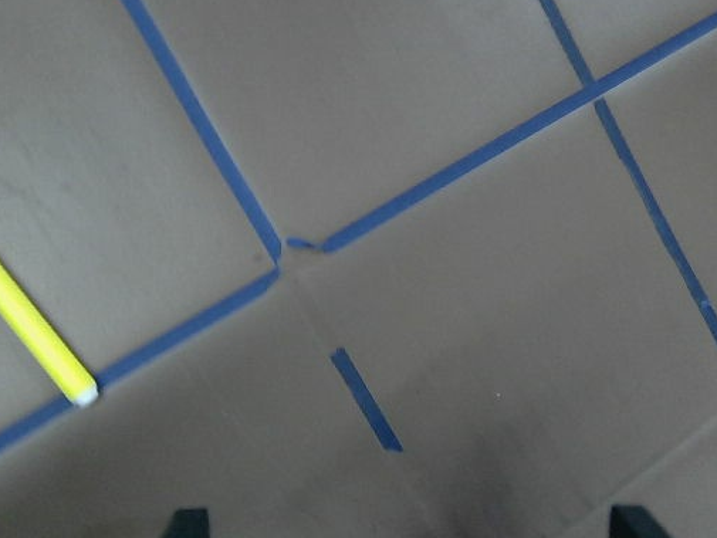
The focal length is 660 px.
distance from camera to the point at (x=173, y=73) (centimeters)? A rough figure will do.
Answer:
38
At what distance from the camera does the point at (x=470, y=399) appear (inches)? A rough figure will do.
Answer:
16
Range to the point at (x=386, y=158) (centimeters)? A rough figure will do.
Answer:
41
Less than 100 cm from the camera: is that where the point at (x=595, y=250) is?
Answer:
Yes.
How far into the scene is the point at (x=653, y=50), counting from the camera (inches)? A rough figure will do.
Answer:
18
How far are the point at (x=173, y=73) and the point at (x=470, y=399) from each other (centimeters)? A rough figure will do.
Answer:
27
